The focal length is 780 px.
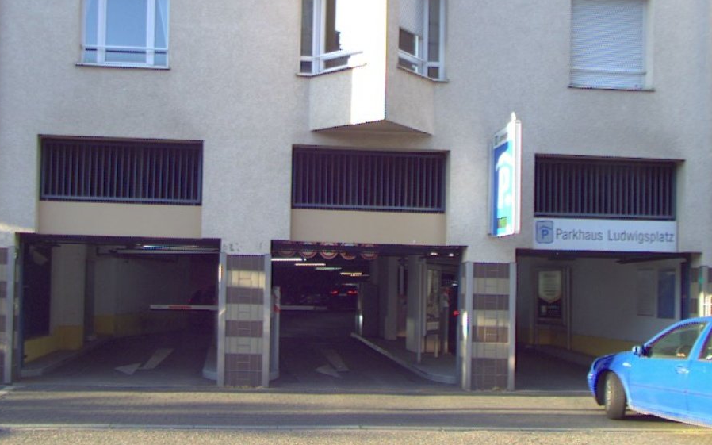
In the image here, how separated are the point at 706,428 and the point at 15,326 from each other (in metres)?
9.91

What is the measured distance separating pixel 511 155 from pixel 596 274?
665cm

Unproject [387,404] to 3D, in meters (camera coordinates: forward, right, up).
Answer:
(10.65, 0.41, -2.41)

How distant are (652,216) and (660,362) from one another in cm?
449

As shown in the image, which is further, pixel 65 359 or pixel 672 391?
pixel 65 359

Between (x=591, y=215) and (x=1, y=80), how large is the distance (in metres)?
9.78

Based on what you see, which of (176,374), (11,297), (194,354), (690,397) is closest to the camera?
(690,397)

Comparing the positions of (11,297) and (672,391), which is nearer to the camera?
(672,391)

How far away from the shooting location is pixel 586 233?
1344 cm

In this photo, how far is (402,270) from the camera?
1810 cm

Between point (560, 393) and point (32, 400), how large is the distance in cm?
780

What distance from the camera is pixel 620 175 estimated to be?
1370cm

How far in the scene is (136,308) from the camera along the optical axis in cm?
2294

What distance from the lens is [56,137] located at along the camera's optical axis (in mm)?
13669

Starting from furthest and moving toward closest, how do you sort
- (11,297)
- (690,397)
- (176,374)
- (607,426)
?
(176,374) > (11,297) > (607,426) > (690,397)

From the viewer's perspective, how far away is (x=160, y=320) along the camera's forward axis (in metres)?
24.8

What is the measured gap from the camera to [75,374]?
490 inches

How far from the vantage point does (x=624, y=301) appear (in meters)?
16.3

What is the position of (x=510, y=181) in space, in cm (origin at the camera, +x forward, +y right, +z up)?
(1196, 227, 57)

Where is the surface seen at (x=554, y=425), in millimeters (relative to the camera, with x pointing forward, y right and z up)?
(9750, 2426, -2416)

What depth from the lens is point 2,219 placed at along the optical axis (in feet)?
38.4

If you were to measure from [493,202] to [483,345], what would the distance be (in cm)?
223
